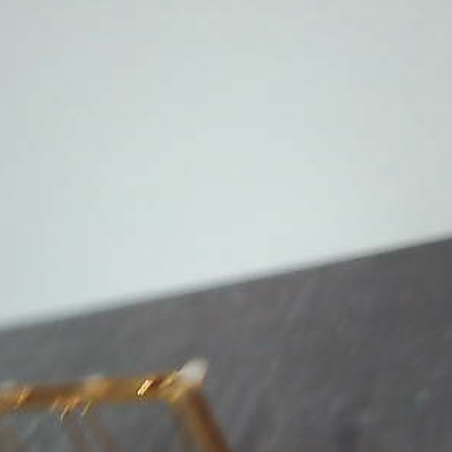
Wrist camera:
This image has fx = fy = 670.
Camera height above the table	13.5 inches.
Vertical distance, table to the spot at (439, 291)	0.0 inches.
